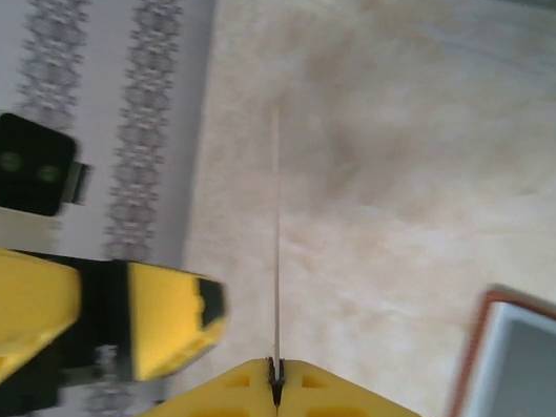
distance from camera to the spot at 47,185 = 19.8cm.
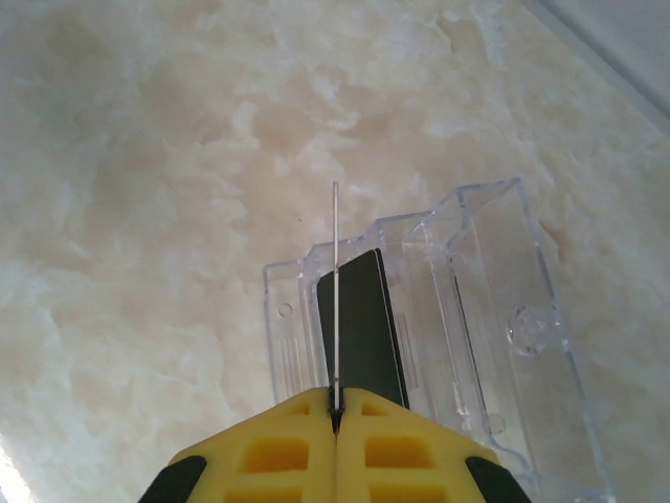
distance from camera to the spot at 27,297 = 21.7cm.
